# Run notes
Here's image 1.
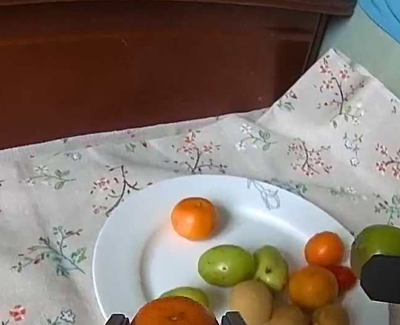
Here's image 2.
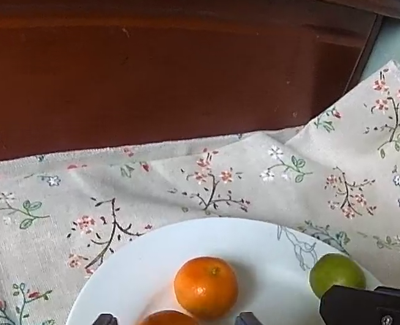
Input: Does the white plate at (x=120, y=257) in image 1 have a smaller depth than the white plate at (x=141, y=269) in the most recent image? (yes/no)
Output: no
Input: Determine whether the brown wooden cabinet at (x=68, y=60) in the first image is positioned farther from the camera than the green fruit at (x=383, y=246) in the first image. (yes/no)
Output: yes
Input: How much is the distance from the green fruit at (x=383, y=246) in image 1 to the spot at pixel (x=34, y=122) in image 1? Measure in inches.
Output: 11.2 inches
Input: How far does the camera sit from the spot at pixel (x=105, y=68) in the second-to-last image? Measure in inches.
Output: 14.3 inches
